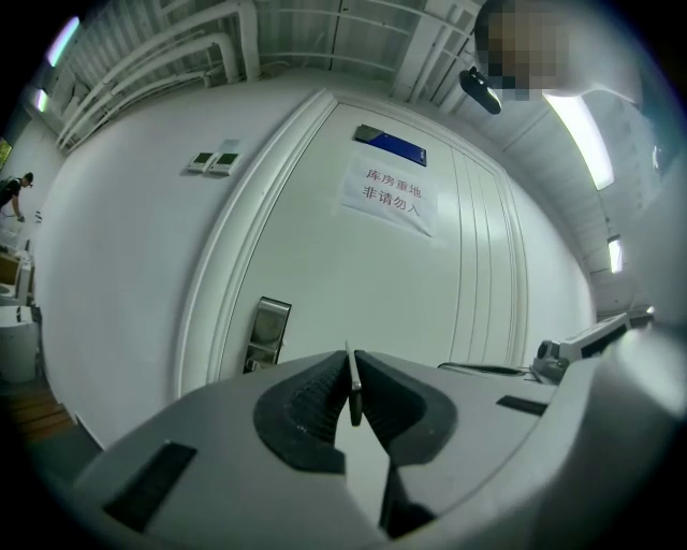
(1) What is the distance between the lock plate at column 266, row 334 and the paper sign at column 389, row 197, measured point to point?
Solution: 48.1cm.
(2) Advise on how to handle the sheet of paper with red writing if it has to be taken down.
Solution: Peel it away slowly from its edges so the paper doesn't tear.
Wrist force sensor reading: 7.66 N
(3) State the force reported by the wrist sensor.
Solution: 7.66 N
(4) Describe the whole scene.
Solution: A gripper points at a closed, pale door in a white-walled room, with a printed paper notice and a blue plate on the door. Pipes and bright lights run overhead, and a person in dark clothing and a cap is at the far left. Another person, whose face is pixelated, is close by at the upper right.
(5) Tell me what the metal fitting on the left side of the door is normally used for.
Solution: It is normally used for opening, closing or locking the door.
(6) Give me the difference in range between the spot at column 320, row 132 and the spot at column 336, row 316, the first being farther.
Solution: 11.9cm.
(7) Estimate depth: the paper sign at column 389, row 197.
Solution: 44.6cm.
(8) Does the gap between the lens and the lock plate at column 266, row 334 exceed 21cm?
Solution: Yes.
